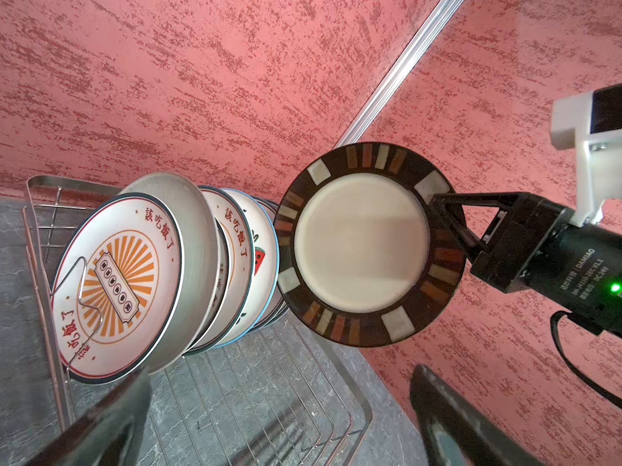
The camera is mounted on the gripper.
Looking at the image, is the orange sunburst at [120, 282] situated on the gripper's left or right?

left

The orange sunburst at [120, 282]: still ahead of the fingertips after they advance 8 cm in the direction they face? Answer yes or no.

yes

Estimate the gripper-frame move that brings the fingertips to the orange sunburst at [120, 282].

16.7 cm left; 8.3 cm down; 16.7 cm forward

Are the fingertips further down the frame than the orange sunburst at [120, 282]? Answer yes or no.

yes

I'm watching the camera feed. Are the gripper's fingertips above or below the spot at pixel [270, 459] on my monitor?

above

